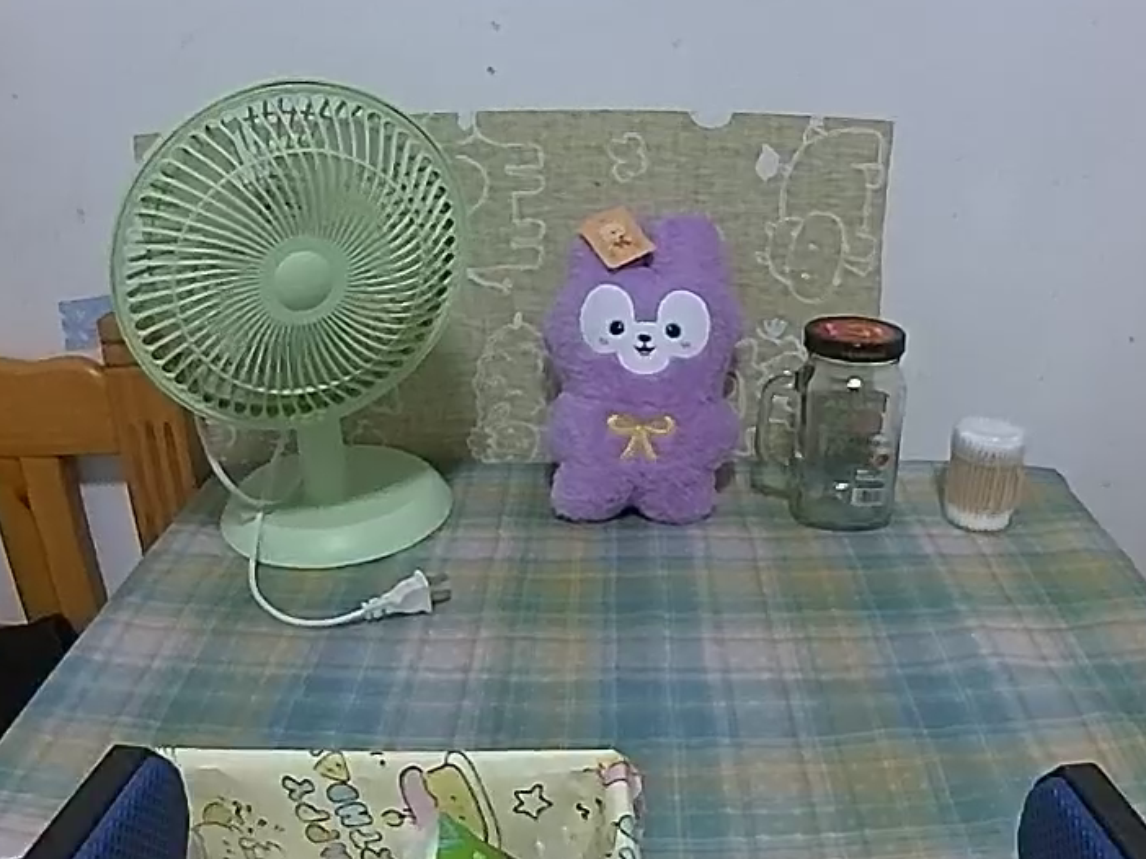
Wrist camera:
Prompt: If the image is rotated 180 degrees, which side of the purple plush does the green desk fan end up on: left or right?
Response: right

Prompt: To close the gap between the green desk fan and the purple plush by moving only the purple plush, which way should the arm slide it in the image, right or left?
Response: left

